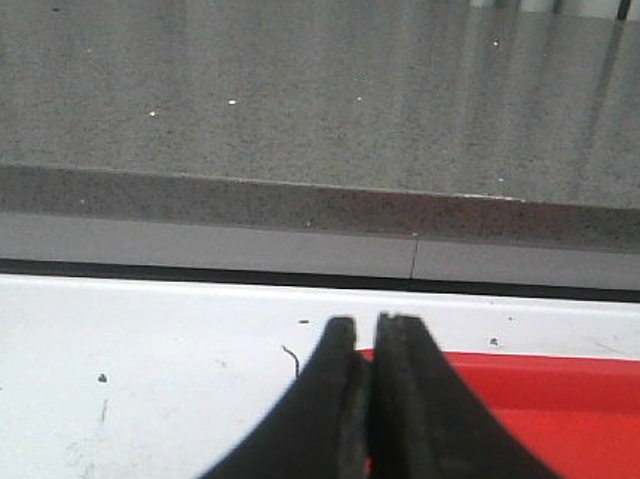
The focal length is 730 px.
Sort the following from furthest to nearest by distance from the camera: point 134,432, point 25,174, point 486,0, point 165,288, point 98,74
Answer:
1. point 486,0
2. point 98,74
3. point 165,288
4. point 25,174
5. point 134,432

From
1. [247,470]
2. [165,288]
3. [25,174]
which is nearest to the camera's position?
[247,470]

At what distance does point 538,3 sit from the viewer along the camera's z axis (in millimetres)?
1145

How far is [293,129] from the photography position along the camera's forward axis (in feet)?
2.100

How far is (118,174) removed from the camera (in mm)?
549

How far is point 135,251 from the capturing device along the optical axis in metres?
0.593

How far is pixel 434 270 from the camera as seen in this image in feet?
1.987

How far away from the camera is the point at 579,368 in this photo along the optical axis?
48.6cm

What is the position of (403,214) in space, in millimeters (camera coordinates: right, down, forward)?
(65, -20, 566)

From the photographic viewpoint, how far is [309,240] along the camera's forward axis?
0.586 m

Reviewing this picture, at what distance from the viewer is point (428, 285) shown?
614 mm

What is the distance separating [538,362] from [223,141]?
30.5 centimetres

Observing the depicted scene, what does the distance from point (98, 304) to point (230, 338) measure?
106 millimetres

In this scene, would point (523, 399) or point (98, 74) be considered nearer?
point (523, 399)

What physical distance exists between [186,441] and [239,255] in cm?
17.5

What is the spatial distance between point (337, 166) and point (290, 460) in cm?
51.3

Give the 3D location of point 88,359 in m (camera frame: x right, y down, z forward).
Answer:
(-0.156, 0.081, 0.517)

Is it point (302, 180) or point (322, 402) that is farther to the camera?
point (302, 180)

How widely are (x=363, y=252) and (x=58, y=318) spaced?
0.761ft

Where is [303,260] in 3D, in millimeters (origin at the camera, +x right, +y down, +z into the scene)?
(-13, 17, 599)

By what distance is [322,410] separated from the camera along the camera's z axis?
9.0 centimetres

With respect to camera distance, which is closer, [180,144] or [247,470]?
[247,470]

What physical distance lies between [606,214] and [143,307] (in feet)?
1.204
